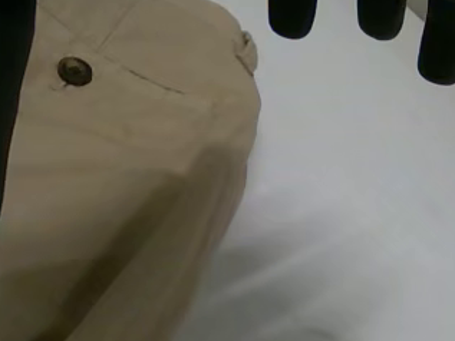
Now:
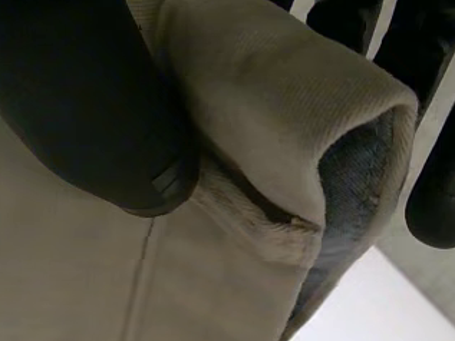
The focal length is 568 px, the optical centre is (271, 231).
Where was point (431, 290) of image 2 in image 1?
out of view
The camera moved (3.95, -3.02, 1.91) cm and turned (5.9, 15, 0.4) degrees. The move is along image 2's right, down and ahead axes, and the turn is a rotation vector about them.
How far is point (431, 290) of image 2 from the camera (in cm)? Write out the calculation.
In image 1: out of view, so can't triangulate
Estimated depth ≈ 68.3 cm
